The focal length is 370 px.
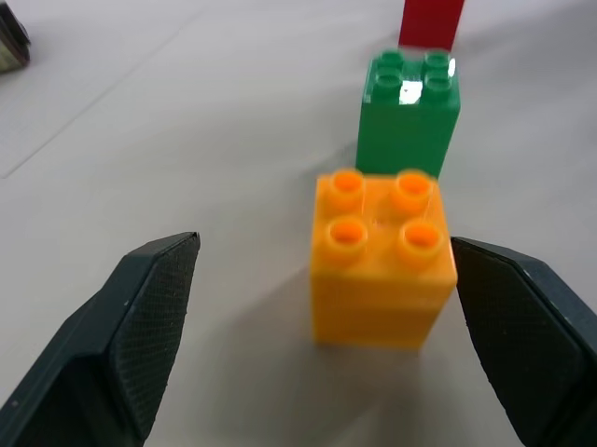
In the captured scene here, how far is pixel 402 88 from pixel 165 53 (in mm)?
194

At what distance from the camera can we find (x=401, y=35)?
8.57 inches

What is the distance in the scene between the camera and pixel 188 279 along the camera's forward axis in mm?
92

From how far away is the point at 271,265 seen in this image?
0.398 feet

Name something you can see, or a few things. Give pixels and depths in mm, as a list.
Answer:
- orange cube (381, 255): 80 mm

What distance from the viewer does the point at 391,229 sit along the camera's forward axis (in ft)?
0.278

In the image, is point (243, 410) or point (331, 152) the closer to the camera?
point (243, 410)

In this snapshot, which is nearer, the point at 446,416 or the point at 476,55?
the point at 446,416

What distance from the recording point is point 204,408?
8.9 centimetres

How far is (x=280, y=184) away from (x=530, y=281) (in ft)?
0.323

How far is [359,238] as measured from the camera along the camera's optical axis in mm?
78

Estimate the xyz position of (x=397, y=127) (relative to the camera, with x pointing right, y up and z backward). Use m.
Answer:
(0.034, 0.034, -0.127)

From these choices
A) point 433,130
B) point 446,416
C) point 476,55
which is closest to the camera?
point 446,416

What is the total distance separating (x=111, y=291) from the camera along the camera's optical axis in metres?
0.065

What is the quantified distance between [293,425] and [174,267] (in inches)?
1.90

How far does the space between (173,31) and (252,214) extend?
0.707 ft

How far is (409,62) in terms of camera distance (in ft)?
0.444

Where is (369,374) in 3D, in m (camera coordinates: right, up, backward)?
(0.019, -0.040, -0.097)
